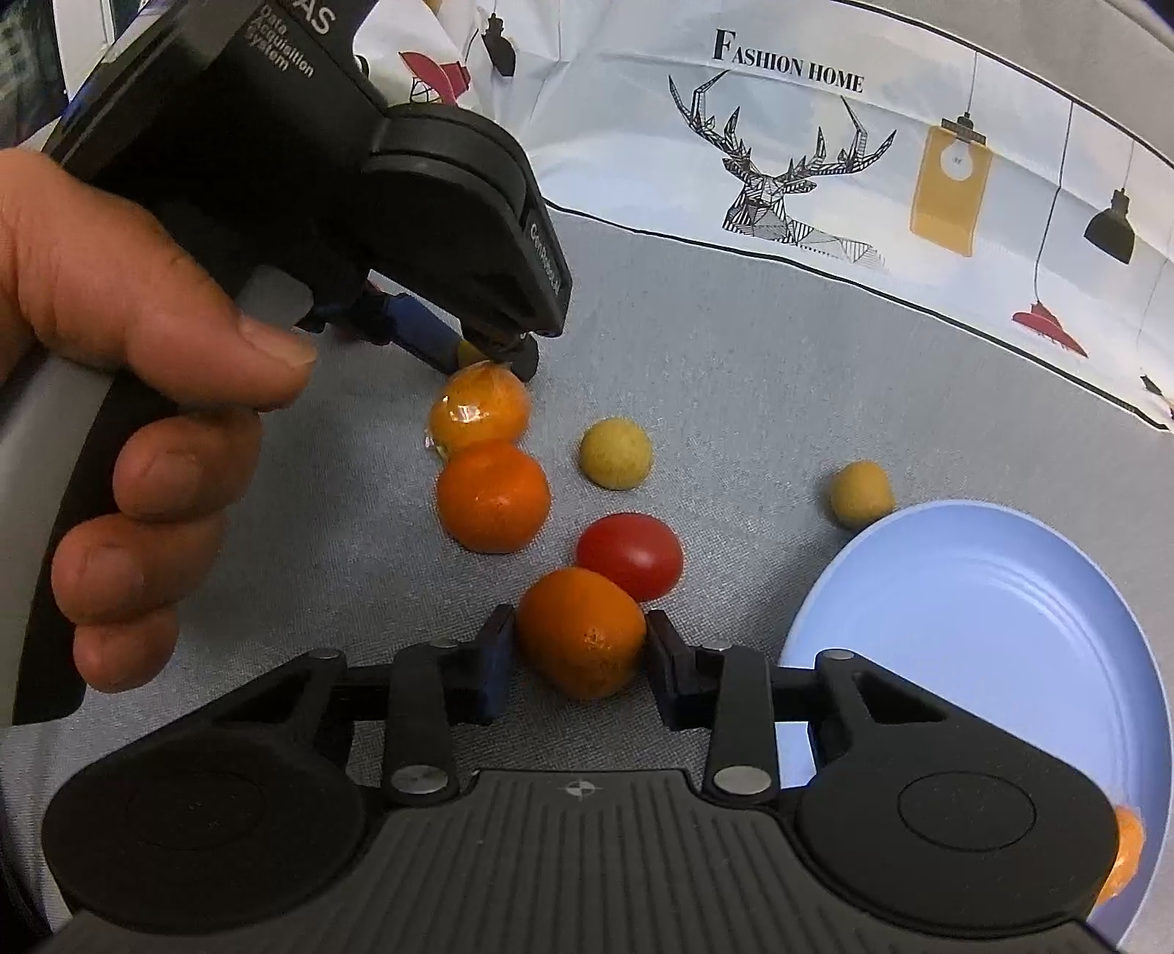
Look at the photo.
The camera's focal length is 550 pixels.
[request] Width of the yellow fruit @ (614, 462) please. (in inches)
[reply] 1.1 inches.
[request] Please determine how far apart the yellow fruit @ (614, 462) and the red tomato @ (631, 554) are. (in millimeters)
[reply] 42 millimeters.
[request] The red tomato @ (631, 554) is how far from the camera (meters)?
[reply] 0.165 meters.
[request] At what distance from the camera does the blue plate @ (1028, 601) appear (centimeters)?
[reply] 16.4 centimeters.
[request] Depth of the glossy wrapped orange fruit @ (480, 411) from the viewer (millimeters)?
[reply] 192 millimeters.
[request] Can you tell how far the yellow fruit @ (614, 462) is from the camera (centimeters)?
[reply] 19.5 centimeters.
